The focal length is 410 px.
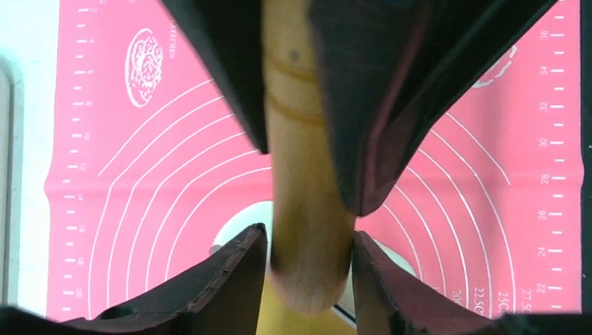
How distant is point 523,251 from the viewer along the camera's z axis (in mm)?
207

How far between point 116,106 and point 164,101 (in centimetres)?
3.1

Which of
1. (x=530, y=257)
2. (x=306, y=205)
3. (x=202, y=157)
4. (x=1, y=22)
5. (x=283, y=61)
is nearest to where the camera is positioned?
(x=283, y=61)

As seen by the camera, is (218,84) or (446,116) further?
(446,116)

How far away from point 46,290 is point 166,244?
8.1cm

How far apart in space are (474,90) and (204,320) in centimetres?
19.5

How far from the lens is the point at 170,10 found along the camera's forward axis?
8.5 cm

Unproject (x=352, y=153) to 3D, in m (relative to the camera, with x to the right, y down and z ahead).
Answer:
(0.011, -0.003, 0.082)

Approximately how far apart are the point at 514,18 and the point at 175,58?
0.690 feet

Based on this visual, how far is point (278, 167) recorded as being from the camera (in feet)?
0.357

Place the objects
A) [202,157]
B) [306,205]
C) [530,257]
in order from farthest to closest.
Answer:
[202,157] > [530,257] > [306,205]

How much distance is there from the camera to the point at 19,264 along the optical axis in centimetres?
25.5

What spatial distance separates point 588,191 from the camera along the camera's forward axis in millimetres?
205

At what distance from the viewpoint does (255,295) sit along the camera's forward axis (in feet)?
0.430

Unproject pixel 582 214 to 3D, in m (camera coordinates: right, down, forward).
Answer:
(0.150, 0.025, 0.204)

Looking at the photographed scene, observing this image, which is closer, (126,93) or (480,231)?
(480,231)

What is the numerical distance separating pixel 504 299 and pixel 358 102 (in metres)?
0.189

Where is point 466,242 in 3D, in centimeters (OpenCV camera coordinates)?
(9.1, 4.0, 21.2)

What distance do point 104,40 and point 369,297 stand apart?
237 mm

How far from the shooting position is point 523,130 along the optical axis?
0.699ft

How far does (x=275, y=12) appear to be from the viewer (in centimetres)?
8.3

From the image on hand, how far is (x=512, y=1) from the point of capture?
0.072 m

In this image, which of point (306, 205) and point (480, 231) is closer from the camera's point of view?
point (306, 205)
